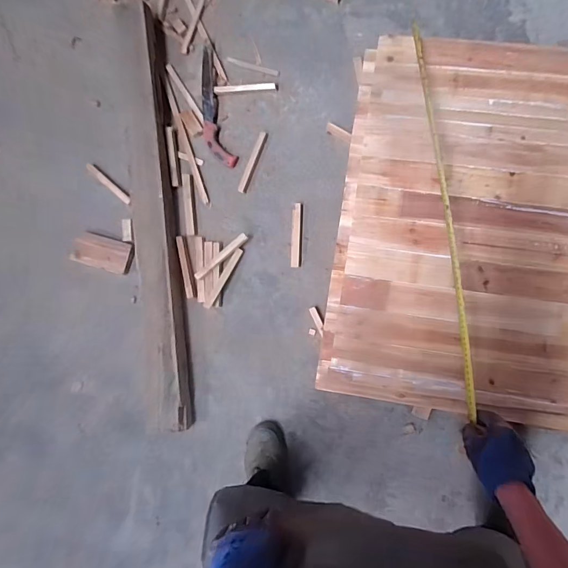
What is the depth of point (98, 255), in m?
1.04
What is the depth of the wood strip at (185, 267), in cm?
102.4
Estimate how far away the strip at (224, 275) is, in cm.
102.0
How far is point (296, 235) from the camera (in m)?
1.00
